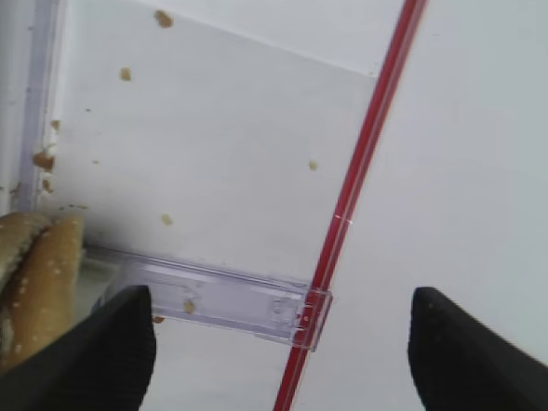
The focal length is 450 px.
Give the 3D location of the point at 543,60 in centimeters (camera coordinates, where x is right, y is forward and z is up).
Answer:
(13.3, 22.1, 7.1)

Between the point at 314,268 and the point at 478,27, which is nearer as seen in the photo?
the point at 478,27

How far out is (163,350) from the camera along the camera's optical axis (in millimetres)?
275

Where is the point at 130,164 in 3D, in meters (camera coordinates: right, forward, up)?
(-0.074, 0.235, 0.021)

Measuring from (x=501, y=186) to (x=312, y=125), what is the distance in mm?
108

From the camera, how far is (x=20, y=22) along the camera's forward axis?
211 millimetres

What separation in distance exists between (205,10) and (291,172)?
0.088m

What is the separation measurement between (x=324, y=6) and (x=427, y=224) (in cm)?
12.6

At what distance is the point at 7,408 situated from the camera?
0.222 feet

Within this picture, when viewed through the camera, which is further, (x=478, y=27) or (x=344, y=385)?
(x=344, y=385)

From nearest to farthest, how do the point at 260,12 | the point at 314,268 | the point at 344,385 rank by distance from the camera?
the point at 260,12 < the point at 314,268 < the point at 344,385

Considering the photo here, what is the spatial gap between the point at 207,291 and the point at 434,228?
0.132 metres

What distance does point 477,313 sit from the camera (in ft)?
0.886

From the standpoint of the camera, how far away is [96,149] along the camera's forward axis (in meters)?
0.232

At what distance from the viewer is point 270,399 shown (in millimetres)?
289

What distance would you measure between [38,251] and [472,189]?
211 millimetres

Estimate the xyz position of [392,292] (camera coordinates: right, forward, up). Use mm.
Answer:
(69, 264, -50)

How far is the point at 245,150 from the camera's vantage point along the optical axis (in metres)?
0.234

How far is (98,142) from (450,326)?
7.64 inches

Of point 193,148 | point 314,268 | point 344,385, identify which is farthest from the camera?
point 344,385

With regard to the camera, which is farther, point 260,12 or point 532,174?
point 532,174

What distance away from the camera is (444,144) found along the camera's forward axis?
23.5 centimetres

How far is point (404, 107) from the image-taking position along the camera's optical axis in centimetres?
22.8
